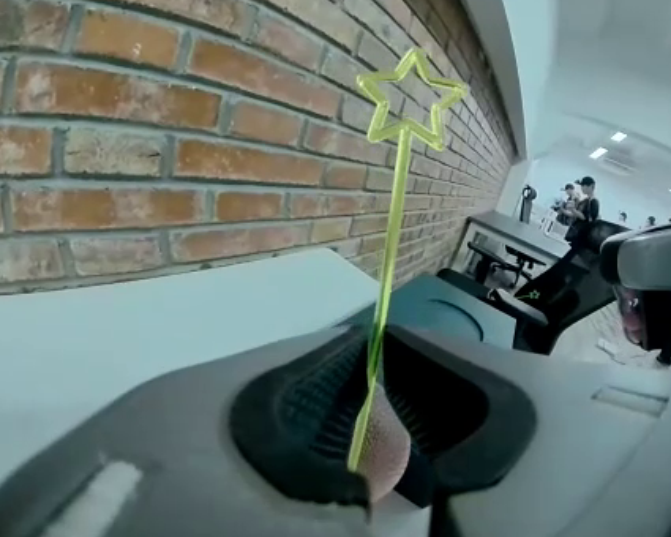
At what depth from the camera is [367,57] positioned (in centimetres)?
30.3

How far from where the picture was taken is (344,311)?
1.157 ft

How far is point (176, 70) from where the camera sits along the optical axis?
173mm

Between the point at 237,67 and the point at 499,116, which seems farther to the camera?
the point at 499,116

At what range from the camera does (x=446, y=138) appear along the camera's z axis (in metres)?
0.634

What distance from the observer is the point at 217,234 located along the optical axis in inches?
12.70

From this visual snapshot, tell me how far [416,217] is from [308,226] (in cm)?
46.3

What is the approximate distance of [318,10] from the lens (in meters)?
0.209

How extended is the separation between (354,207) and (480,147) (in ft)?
3.034

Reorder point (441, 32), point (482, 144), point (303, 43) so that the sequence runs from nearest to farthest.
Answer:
point (303, 43) → point (441, 32) → point (482, 144)

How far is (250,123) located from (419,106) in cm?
42.8

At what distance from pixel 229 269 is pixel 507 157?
7.383 feet

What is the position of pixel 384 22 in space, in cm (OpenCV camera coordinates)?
(7.4, -42.7, 27.4)

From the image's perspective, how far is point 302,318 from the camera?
1.060ft

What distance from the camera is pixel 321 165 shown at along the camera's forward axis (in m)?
0.378

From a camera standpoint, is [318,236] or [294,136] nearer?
[294,136]

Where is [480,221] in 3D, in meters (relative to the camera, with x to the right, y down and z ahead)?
(0.910, -0.264, 1.308)
